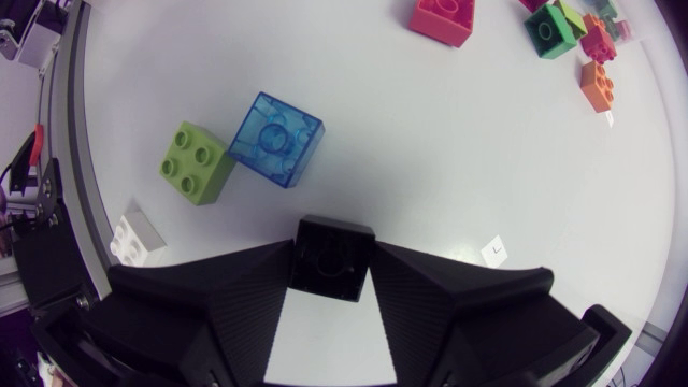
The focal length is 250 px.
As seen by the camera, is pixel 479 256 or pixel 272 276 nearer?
pixel 272 276

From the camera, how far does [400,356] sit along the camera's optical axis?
0.078 meters

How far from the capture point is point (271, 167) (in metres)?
0.099

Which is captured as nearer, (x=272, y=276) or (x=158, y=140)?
(x=272, y=276)

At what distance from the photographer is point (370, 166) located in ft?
0.390

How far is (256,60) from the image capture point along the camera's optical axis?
12.2cm

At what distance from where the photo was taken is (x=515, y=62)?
0.113 metres

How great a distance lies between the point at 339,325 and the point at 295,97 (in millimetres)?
126

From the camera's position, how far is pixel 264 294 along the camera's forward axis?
0.278 ft

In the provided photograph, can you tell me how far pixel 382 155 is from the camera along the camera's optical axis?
4.66 inches

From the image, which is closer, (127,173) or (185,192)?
(185,192)

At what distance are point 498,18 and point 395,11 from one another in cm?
8.0

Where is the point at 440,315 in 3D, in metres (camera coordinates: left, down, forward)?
(-0.028, 0.036, 0.054)

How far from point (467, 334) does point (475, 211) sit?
89 mm

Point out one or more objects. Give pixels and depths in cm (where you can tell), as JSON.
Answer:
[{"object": "clear blue brick", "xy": [277, 137]}, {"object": "lime brick", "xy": [196, 162], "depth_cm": 10.2}, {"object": "small white brick", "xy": [135, 239], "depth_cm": 10.7}]

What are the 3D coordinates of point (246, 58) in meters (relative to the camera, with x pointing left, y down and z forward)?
(0.050, -0.071, 0.122)

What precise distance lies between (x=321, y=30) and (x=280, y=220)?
10.7 centimetres

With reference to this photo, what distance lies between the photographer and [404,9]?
117 millimetres
